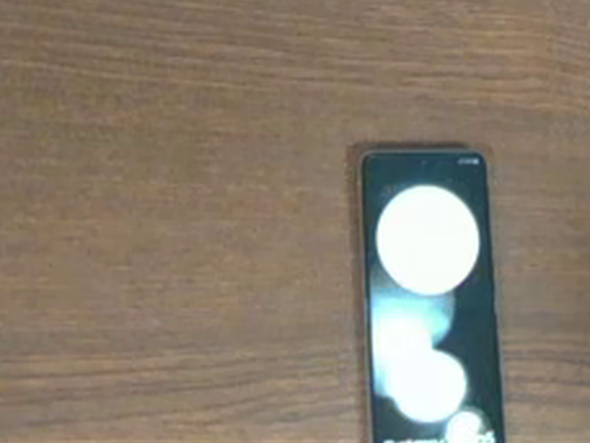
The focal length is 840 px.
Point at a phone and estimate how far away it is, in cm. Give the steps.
Pixel: (428, 257)
Opposite edges: (365, 313), (494, 307)
Apparent span = √((494 − 365)² + (313 − 307)²) = 129 px
True span ≈ 7.0 cm
Depth = focal length × true span / apparent span = 840 × 7.0 / 129 = 45.6 cm
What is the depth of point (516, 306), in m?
0.458
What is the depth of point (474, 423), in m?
0.433
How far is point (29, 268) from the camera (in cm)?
40.6
